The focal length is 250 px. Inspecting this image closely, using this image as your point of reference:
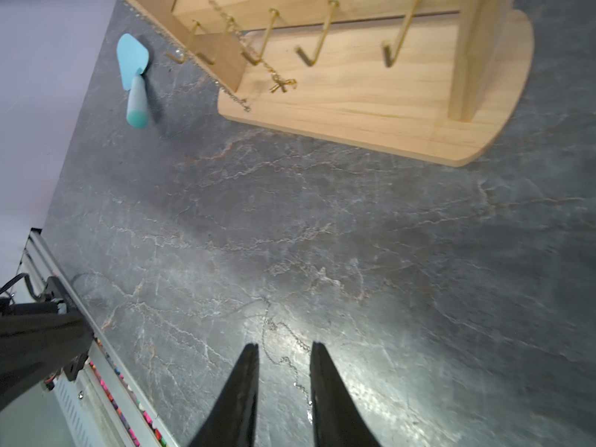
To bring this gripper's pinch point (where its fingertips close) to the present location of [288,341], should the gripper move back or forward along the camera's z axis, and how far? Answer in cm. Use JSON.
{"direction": "forward", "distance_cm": 10.3}

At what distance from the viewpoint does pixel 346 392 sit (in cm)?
7.3

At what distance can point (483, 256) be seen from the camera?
152 millimetres

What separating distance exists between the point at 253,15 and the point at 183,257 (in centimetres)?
22.2

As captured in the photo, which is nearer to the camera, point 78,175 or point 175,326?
point 175,326

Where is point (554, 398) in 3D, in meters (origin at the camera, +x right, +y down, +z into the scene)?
(0.123, 0.079, 0.132)

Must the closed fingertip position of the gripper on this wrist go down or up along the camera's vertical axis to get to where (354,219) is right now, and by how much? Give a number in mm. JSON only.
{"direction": "up", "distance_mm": 52}

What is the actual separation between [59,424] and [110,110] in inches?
18.47

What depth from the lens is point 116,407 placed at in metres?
0.293

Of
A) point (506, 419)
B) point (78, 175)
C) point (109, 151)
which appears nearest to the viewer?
point (506, 419)

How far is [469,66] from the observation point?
11.7cm

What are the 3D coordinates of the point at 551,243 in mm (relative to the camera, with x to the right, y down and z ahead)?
(131, 10, 140)

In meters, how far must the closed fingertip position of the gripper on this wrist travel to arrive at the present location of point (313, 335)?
0.101

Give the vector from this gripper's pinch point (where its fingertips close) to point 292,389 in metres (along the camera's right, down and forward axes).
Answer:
(0.001, 0.068, 0.096)

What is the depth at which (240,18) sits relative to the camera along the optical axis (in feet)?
0.522

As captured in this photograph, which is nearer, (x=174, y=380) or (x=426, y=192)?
(x=426, y=192)

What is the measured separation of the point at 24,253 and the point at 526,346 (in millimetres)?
820

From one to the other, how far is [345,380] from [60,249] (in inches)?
21.49

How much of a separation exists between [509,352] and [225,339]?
0.202 metres

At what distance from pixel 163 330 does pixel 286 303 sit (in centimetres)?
16.2

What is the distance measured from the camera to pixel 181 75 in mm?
333

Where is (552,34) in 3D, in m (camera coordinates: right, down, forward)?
(0.146, -0.101, 0.152)

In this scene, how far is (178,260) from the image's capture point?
275 mm

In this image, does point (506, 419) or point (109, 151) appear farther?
point (109, 151)

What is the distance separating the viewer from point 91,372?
326mm

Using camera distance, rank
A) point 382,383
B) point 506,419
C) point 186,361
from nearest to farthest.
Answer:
point 506,419
point 382,383
point 186,361

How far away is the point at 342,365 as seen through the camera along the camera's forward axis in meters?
0.178
